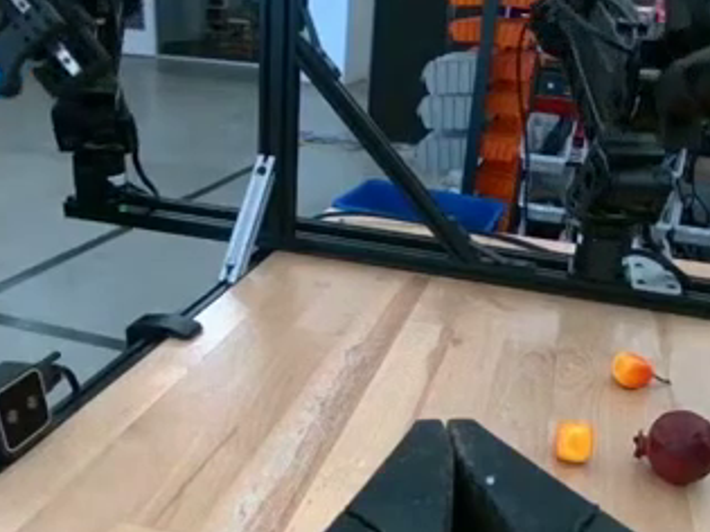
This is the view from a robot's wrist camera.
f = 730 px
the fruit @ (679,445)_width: 45 mm
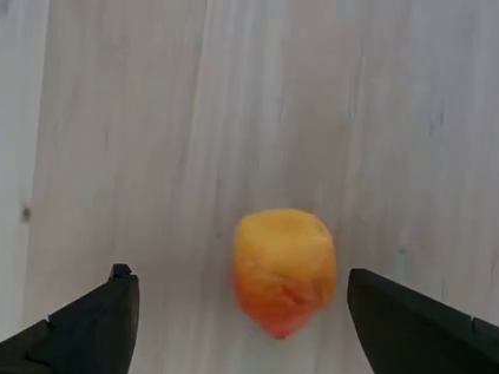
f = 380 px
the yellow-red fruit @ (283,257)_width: 24 mm
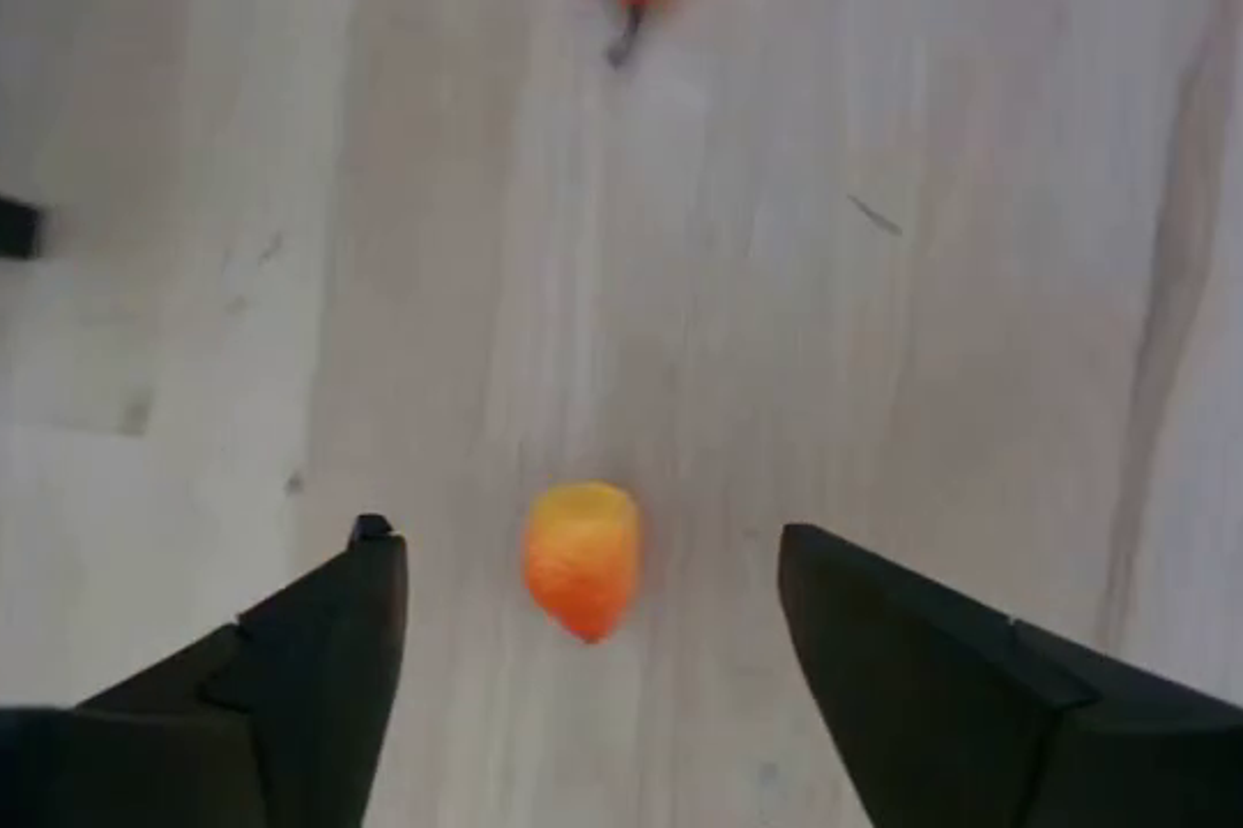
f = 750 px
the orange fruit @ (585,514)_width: 24 mm
